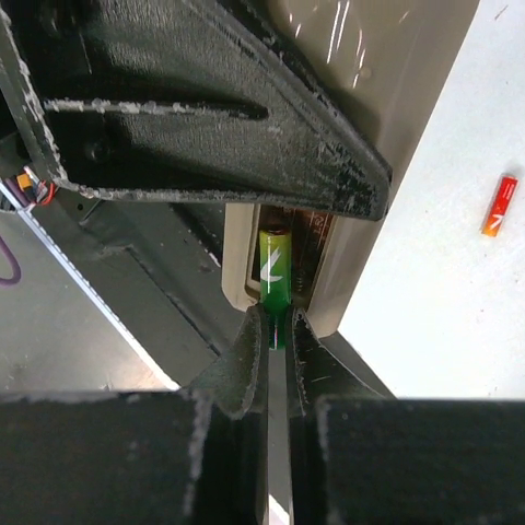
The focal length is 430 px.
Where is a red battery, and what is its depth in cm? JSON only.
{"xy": [508, 186], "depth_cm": 29.9}
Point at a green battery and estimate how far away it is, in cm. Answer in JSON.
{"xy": [273, 240], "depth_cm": 13.3}
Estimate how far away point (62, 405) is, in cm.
3.4
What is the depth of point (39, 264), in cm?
42.8
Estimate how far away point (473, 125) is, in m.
0.304
